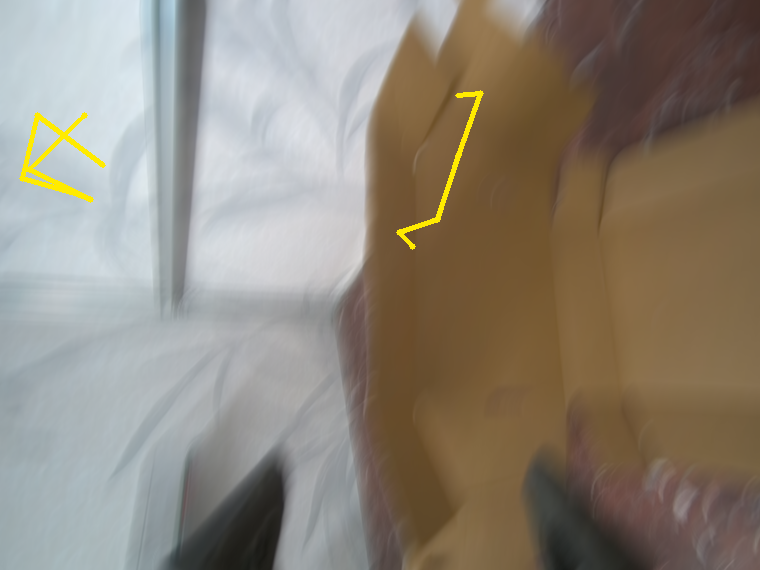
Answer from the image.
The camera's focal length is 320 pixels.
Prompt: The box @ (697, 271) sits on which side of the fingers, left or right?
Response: Right

